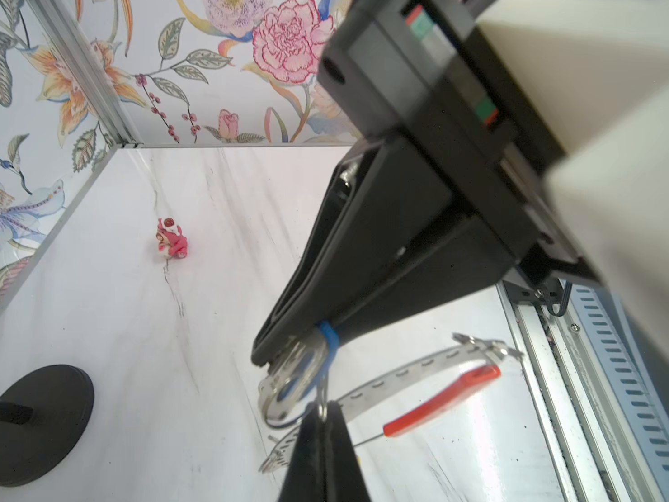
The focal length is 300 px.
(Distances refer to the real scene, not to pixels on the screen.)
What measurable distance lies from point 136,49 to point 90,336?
50.4 centimetres

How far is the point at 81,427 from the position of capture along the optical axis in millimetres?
332

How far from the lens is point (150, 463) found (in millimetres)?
318

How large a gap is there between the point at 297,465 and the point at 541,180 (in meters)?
0.09

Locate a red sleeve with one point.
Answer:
[443, 402]

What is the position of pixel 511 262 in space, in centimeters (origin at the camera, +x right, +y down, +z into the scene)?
(4.6, 0.3, 8.1)

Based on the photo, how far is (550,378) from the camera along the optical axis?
366 mm

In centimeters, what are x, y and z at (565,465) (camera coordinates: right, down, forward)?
(23.6, 20.5, 32.4)

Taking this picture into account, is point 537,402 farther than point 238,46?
No

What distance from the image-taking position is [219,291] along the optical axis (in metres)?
0.44

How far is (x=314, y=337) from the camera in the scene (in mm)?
88

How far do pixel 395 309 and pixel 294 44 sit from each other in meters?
0.61

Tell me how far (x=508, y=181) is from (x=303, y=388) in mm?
77

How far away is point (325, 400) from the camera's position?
9.8cm

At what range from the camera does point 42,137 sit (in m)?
0.53

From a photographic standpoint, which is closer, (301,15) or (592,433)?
(592,433)

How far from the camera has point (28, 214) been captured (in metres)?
0.51

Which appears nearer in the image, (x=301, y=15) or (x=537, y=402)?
(x=537, y=402)
